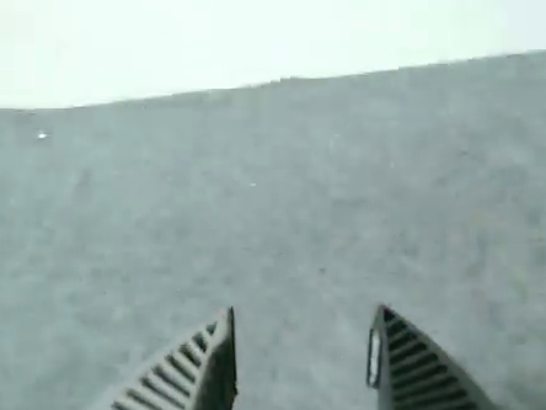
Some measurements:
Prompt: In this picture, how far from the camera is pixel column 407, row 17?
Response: around 514 millimetres

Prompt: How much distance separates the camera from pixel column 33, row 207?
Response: around 447 millimetres

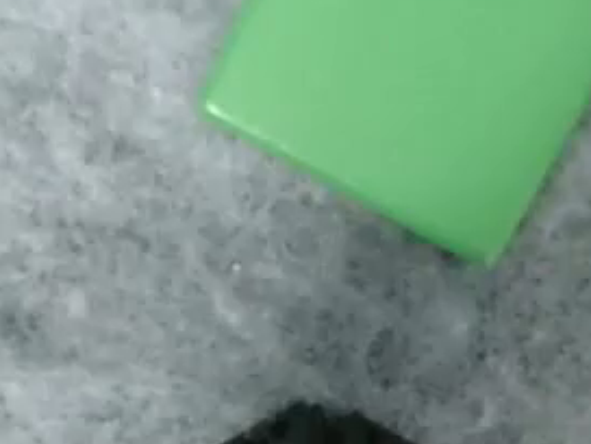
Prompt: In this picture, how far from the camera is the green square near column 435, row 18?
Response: around 96 millimetres

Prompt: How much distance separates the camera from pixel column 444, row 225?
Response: around 100 millimetres

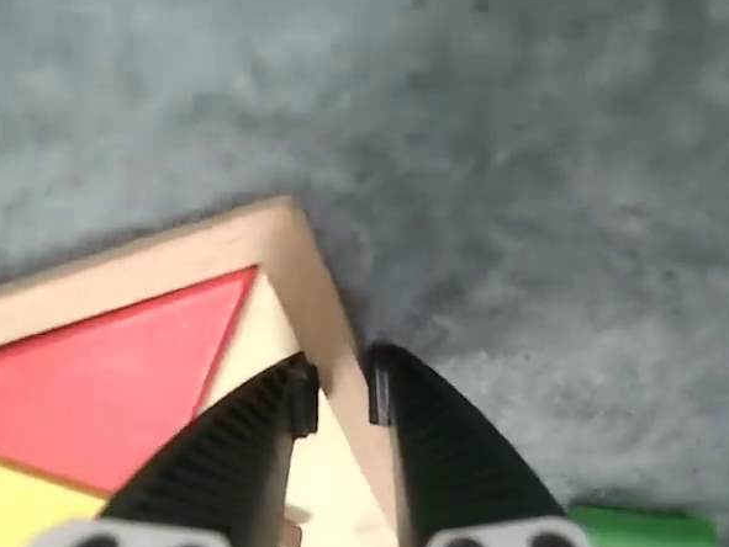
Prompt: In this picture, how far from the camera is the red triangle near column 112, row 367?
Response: around 126 millimetres

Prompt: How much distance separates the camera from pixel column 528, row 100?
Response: around 91 millimetres

